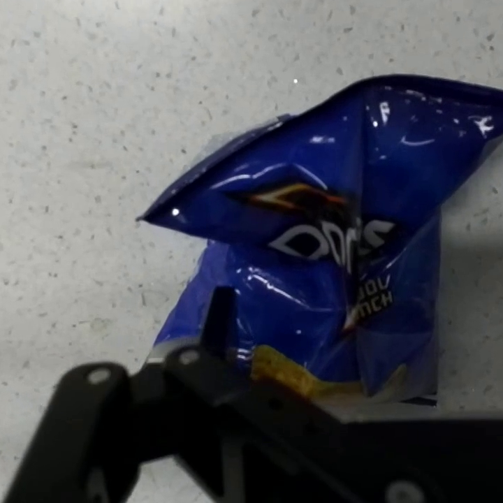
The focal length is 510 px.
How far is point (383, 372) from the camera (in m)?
0.175
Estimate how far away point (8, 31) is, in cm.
19.9
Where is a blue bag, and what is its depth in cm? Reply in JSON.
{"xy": [309, 279], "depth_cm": 16.6}
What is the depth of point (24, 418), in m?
0.238
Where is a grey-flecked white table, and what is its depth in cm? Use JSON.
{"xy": [1, 209], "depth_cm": 21.5}
